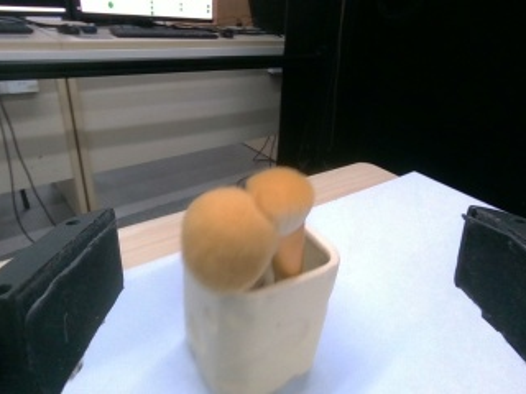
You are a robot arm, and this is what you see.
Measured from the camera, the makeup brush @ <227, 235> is 14 cm away.
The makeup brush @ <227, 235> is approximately 4 cm in width.
